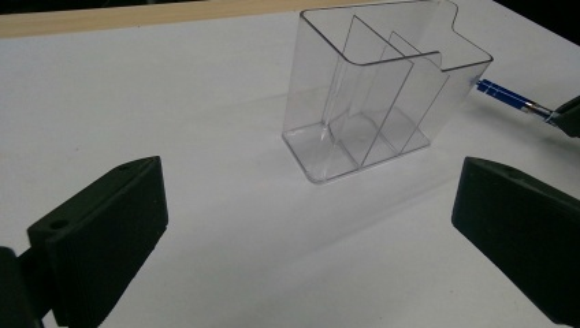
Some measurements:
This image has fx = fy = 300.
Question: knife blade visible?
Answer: No

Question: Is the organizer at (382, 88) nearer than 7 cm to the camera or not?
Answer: No

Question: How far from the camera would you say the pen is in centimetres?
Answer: 28.5

